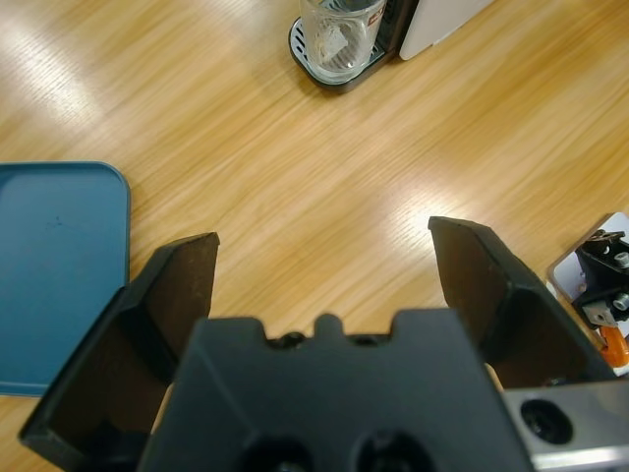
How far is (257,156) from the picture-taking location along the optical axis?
311 mm

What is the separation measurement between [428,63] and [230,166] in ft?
0.801

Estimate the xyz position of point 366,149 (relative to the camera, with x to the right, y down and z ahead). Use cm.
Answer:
(4.9, -11.3, 31.5)

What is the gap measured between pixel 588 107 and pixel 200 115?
0.433 metres

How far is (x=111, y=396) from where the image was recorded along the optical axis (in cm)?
6.8

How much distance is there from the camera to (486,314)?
0.281ft

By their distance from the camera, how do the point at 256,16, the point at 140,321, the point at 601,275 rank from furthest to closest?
the point at 256,16, the point at 601,275, the point at 140,321

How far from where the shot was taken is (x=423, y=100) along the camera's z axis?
1.046ft

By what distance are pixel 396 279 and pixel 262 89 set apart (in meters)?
0.249

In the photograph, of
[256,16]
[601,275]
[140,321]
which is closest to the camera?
[140,321]

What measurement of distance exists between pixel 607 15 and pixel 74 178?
64.6 centimetres

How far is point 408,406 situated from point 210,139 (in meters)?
0.330

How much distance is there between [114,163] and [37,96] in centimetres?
11.8

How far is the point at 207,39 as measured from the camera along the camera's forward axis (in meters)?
0.314

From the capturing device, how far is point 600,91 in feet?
1.067

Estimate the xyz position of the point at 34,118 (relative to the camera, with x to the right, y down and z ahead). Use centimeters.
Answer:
(-30.8, -14.7, 30.4)

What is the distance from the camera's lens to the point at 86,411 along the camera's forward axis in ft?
0.198

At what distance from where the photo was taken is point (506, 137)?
0.320 meters

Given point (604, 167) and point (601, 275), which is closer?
point (601, 275)

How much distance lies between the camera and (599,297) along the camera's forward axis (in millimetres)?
289

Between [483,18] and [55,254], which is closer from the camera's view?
[55,254]

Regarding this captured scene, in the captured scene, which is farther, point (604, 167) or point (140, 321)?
point (604, 167)

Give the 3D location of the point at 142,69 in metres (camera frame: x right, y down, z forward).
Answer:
(-0.191, -0.199, 0.310)
